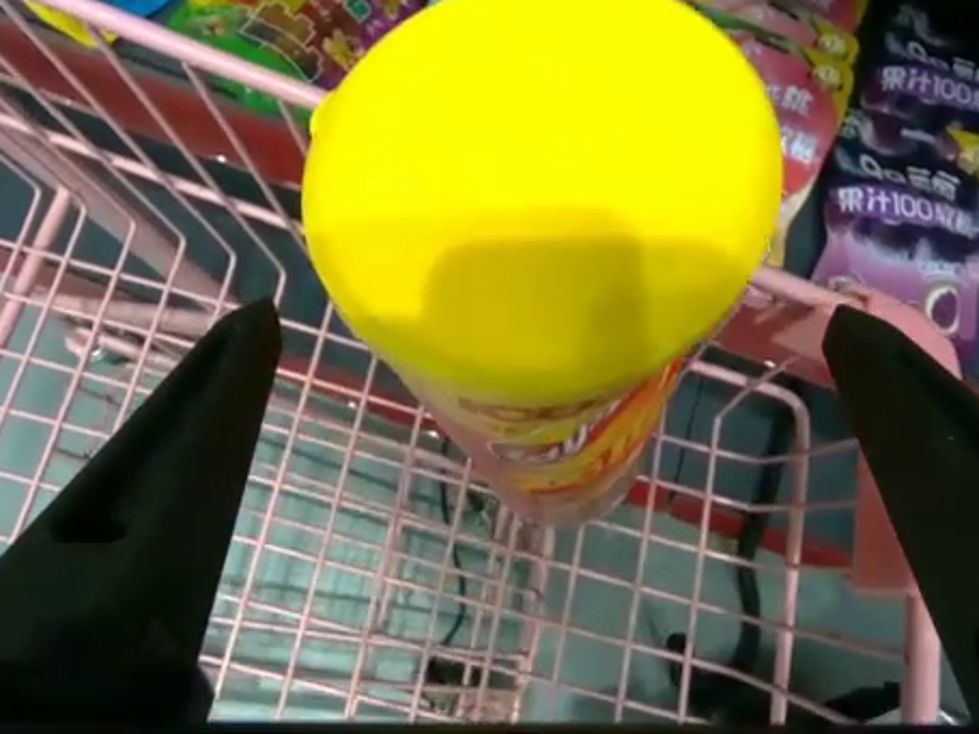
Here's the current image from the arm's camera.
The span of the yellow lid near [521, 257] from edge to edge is 6.3 cm.
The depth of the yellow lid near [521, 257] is 8.8 cm.
